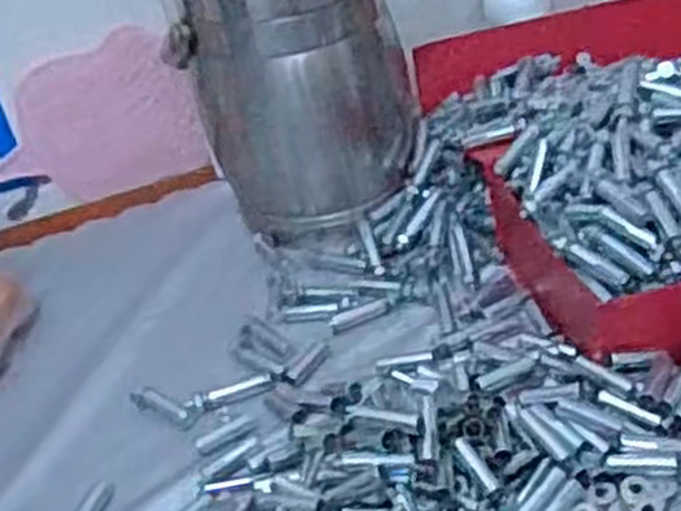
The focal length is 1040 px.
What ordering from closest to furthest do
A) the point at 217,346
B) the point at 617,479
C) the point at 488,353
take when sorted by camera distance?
the point at 617,479 → the point at 488,353 → the point at 217,346

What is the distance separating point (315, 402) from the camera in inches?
26.62

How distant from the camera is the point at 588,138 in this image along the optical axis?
2.205 feet

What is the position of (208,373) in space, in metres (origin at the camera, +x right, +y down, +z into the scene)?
(-0.088, 0.081, 0.728)

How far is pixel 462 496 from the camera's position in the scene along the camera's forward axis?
0.554 metres

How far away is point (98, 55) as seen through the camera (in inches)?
36.49

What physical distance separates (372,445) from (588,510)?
0.125 metres

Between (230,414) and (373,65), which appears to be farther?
(373,65)

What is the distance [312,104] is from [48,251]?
0.263m

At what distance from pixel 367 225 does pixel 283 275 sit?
0.074 meters

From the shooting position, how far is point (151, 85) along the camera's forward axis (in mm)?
946

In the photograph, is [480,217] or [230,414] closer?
[230,414]

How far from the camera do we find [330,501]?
0.563m

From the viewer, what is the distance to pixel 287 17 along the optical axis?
75.6cm

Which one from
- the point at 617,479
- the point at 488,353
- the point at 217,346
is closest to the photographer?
the point at 617,479

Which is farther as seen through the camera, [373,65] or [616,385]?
[373,65]

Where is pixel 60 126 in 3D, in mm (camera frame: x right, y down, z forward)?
(-235, -109, 946)

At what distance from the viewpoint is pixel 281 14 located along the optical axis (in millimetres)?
755

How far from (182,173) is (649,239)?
1.661ft

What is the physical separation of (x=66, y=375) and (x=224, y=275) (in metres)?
0.136

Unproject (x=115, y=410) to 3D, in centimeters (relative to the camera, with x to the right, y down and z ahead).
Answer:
(-14.7, 10.3, 71.5)

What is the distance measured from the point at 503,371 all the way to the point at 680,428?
11.1 centimetres

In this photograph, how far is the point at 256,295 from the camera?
78.7cm
